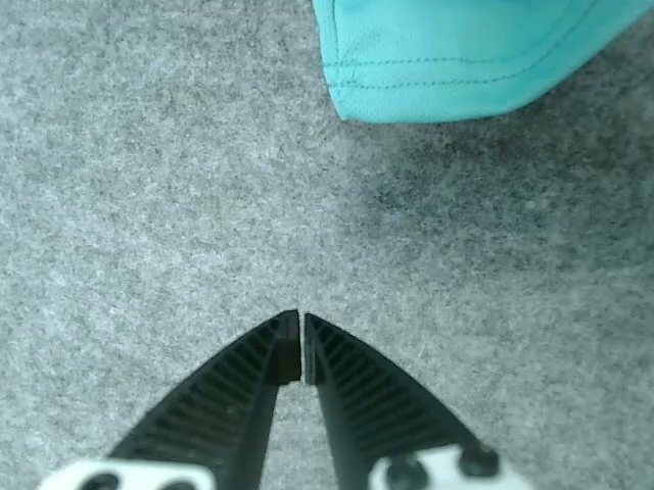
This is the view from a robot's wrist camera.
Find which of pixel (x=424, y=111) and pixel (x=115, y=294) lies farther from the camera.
Pixel (x=115, y=294).
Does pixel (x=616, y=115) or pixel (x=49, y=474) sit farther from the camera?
Pixel (x=49, y=474).
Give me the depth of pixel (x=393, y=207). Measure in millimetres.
160 millimetres.
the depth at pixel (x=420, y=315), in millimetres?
169 millimetres.
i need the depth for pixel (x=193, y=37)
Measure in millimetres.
153 millimetres.
